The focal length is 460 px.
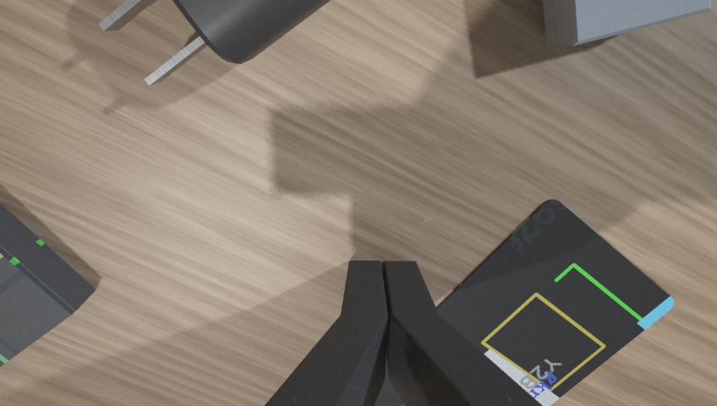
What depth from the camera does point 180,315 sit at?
0.136m

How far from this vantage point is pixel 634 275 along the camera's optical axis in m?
0.131

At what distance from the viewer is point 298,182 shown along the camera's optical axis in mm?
120

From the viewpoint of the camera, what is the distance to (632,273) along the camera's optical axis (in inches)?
5.14

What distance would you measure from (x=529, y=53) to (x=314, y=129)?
0.179ft

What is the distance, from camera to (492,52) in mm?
108

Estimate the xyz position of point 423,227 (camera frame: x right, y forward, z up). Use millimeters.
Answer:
(18, 126, -7)

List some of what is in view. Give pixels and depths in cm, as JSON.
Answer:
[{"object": "card", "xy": [550, 304], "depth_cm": 13.4}]

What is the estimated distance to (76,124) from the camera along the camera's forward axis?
11.4 cm

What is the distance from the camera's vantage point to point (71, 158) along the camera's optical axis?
0.118 meters

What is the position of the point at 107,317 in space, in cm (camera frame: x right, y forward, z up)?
(-7.4, 13.6, -3.4)

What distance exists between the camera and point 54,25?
0.347 feet
